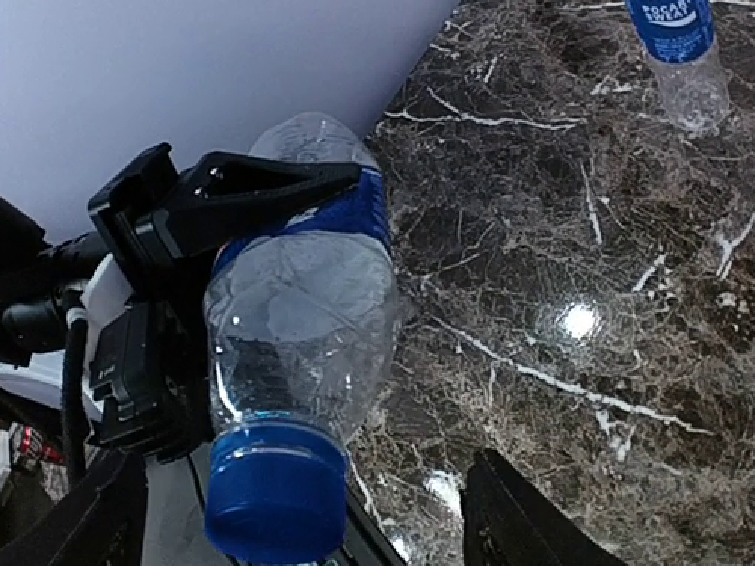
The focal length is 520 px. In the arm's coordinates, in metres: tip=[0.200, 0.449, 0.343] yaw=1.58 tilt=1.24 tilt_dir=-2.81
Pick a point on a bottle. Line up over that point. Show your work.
Bottle: at (299, 299)
Going straight down, the gripper lands at: (306, 479)
Error right in the picture ≈ -0.013 m
Error up in the picture ≈ 0.050 m
Picture right, in the arm's axes = (cos(yaw), sin(yaw)) = (cos(1.58), sin(1.58)) = (-0.009, 1.000)
Picture up, in the arm's axes = (-sin(yaw), cos(yaw)) = (-1.000, -0.009)
Move = error right × picture right + error up × picture up = -0.013 × (-0.009, 1.000) + 0.050 × (-1.000, -0.009) = (-0.050, -0.013) m
Target = tip + move = (0.200, 0.449) + (-0.050, -0.013) = (0.150, 0.436) m
Distance to move = √((-0.050)² + (-0.013)²) = 0.052 m
Lined up to begin with (within 0.02 m)? 0.052 ≥ 0.02, so no
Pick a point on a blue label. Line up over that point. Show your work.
Blue label: at (675, 26)
Going straight down, the gripper lands at: (306, 479)
Error right in the picture ≈ 0.163 m
Error up in the picture ≈ 0.254 m
Picture right, in the arm's axes = (cos(yaw), sin(yaw)) = (cos(1.58), sin(1.58)) = (-0.009, 1.000)
Picture up, in the arm's axes = (-sin(yaw), cos(yaw)) = (-1.000, -0.009)
Move = error right × picture right + error up × picture up = 0.163 × (-0.009, 1.000) + 0.254 × (-1.000, -0.009) = (-0.255, 0.161) m
Target = tip + move = (0.200, 0.449) + (-0.255, 0.161) = (-0.055, 0.610) m
Distance to move = √((-0.255)² + 0.161²) = 0.302 m
Lined up to begin with (within 0.02 m)? 0.302 ≥ 0.02, so no
